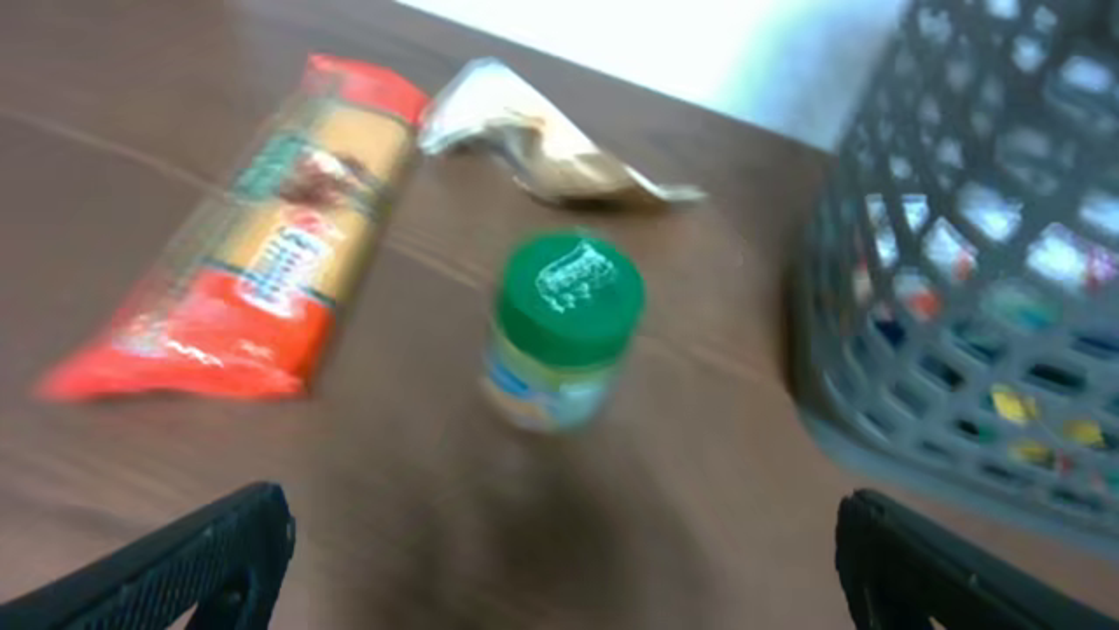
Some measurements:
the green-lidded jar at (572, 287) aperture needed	58 mm
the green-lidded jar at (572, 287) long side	97 mm
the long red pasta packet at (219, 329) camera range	259 mm
